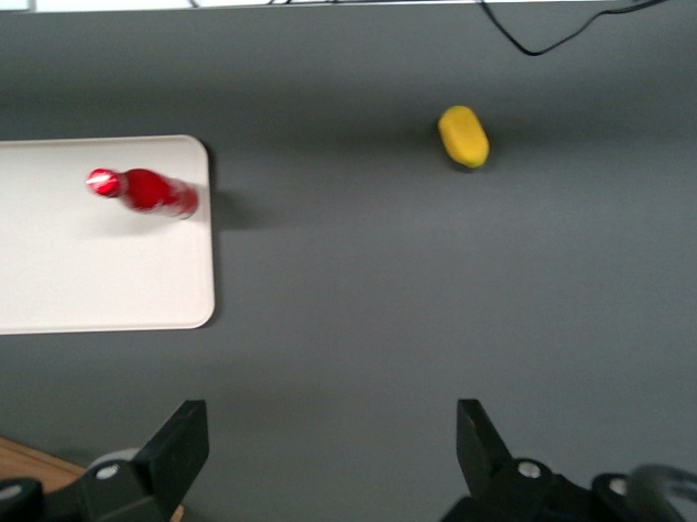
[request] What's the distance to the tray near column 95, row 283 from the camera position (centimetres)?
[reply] 59.8 centimeters.
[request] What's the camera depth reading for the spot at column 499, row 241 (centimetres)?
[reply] 59.1 centimeters.
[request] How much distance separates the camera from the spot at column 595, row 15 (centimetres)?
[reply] 57.9 centimeters.
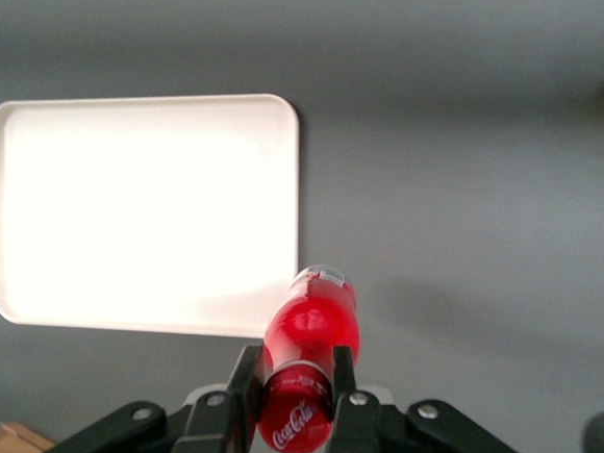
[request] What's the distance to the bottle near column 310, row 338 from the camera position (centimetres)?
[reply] 18.3 centimeters.
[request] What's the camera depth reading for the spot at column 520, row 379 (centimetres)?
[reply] 41.0 centimeters.
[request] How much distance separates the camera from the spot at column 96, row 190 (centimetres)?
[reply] 48.1 centimeters.
